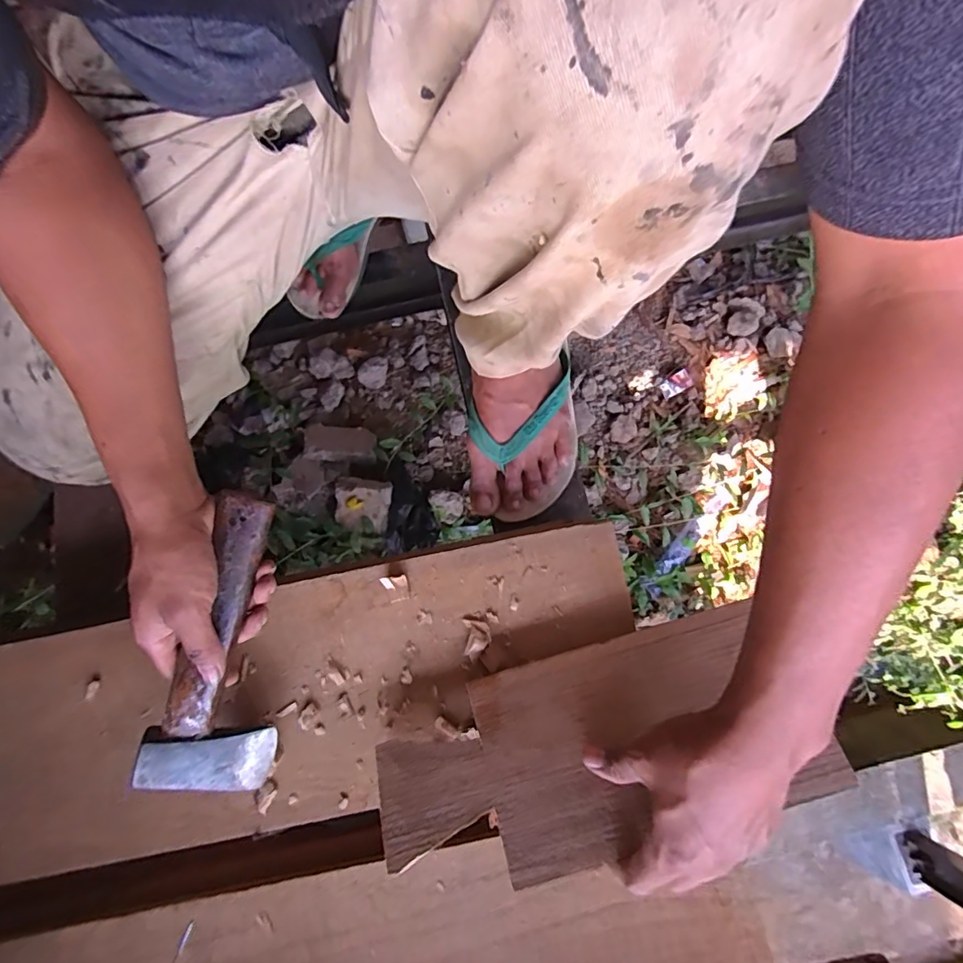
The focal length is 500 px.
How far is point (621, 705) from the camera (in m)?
0.37
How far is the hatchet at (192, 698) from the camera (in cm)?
39.5
